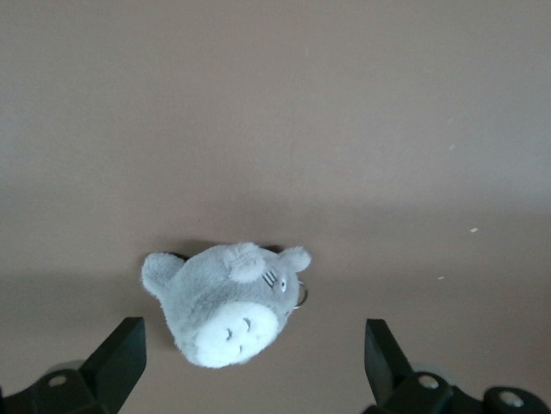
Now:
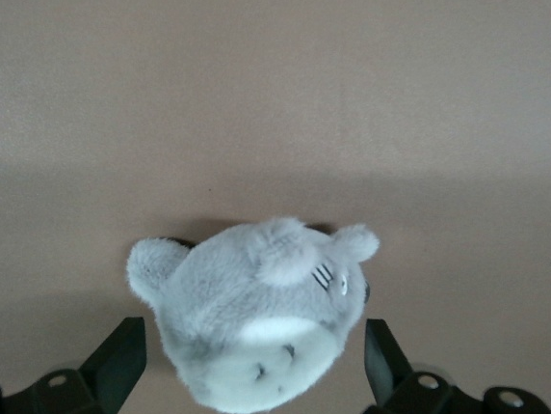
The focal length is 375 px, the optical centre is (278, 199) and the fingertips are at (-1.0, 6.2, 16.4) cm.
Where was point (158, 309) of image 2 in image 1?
[163, 298]
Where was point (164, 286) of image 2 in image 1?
[168, 283]
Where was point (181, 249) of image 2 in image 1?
[179, 260]
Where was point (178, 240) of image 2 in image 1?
[176, 254]
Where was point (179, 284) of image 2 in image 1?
[180, 281]
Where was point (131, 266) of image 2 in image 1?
[145, 271]
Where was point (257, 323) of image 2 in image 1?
[228, 304]
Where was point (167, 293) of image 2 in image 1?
[170, 288]
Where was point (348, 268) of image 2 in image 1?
[287, 275]
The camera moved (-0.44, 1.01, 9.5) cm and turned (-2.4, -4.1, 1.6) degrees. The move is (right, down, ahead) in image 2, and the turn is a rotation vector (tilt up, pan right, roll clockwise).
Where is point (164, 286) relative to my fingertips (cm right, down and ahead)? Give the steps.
Match in image 1: (168, 283)
Lens distortion: small
Corrected for the turn = (168, 283) rotated by (2.4, 4.1, -1.6) degrees = (199, 268)
Parallax in x = 199 - 164 = 35 px
Pixels from centre = 199 - 278 = -79 px
Depth = (focal length * move right - pixels from centre * move ahead) / parallax = (375 * (-0.44) - (-79) * 9.5) / 35 = (-165 - (-750.5)) / 35 = 585.5 / 35 = 16.7 cm
Right of the camera = (x - centre x) * depth / focal length = (164 - 278) * 16.7 / 375 = -5.1 cm
Down from the camera = (y - centre y) * depth / focal length = (286 - 199) * 16.7 / 375 = 3.9 cm
Offset = (right, down, depth) - fingertips = (-5.1, 3.9, 16.7) - (-1.0, 6.2, 16.4) = (-4.1, -2.3, 0.3) cm
Would closing now pinch that exact spot? no
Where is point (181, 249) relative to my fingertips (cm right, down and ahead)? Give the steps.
Match in image 1: (179, 260)
Lens distortion: small
Corrected for the turn = (179, 260) rotated by (2.4, 4.1, -1.6) degrees = (209, 245)
Parallax in x = 209 - 181 = 28 px
Pixels from centre = 209 - 278 = -69 px
Depth = (focal length * move right - pixels from centre * move ahead) / parallax = (375 * (-0.44) - (-69) * 9.5) / 28 = (-165 - (-655.5)) / 28 = 490.5 / 28 = 17.5 cm
Right of the camera = (x - centre x) * depth / focal length = (181 - 278) * 17.5 / 375 = -4.5 cm
Down from the camera = (y - centre y) * depth / focal length = (249 - 199) * 17.5 / 375 = 2.3 cm
Offset = (right, down, depth) - fingertips = (-4.5, 2.3, 17.5) - (-1.0, 6.2, 16.4) = (-3.5, -3.9, 1.1) cm
Would closing now pinch that exact spot? no
